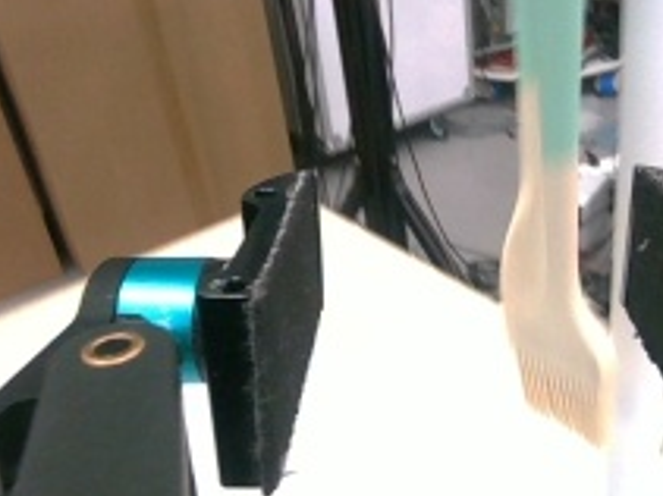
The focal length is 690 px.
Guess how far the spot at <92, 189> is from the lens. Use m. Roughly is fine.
About 2.0 meters.
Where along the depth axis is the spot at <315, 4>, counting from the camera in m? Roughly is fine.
That's 1.8 meters.
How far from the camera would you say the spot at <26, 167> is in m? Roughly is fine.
I'd estimate 2.0 meters.
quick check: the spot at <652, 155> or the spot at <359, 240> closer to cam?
The spot at <652, 155> is nearer the lens.
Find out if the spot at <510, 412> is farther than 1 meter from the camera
No
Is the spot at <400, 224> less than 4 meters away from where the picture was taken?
Yes
